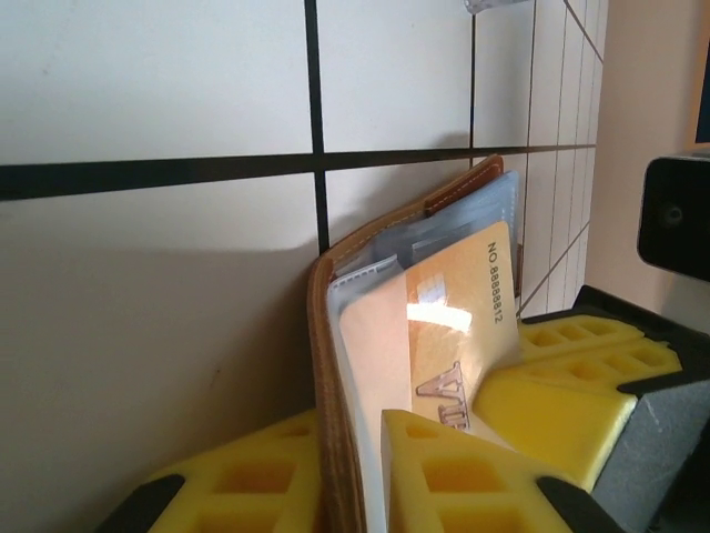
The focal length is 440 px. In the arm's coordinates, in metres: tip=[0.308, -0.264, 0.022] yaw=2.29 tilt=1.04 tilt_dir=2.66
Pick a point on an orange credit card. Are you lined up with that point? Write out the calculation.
Orange credit card: at (444, 322)
Going straight down, the gripper lands at: (359, 428)
Offset right in the picture ≈ 0.032 m
Offset up in the picture ≈ 0.017 m
Picture right, in the arm's axes = (cos(yaw), sin(yaw)) = (cos(2.29), sin(2.29)) = (-0.659, 0.752)
Picture up, in the arm's axes = (-sin(yaw), cos(yaw)) = (-0.752, -0.659)
Move = offset right · picture right + offset up · picture up = 0.032 · (-0.659, 0.752) + 0.017 · (-0.752, -0.659) = (-0.034, 0.013) m
Goal = tip + move = (0.308, -0.264) + (-0.034, 0.013) = (0.274, -0.251) m
Length of the move = √((-0.034)² + 0.013²) = 0.036 m
Lined up (within 0.02 m)? 0.036 ≥ 0.02, so no
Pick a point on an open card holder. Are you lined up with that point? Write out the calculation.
Open card holder: at (324, 333)
Going straight down, the gripper lands at: (359, 428)
Offset right in the picture ≈ -0.008 m
Offset up in the picture ≈ 0.023 m
Picture right, in the arm's axes = (cos(yaw), sin(yaw)) = (cos(2.29), sin(2.29)) = (-0.659, 0.752)
Picture up, in the arm's axes = (-sin(yaw), cos(yaw)) = (-0.752, -0.659)
Move = offset right · picture right + offset up · picture up = -0.008 · (-0.659, 0.752) + 0.023 · (-0.752, -0.659) = (-0.012, -0.021) m
Goal = tip + move = (0.308, -0.264) + (-0.012, -0.021) = (0.296, -0.285) m
Length of the move = √((-0.012)² + (-0.021)²) = 0.024 m
Lined up (within 0.02 m)? 0.024 ≥ 0.02, so no
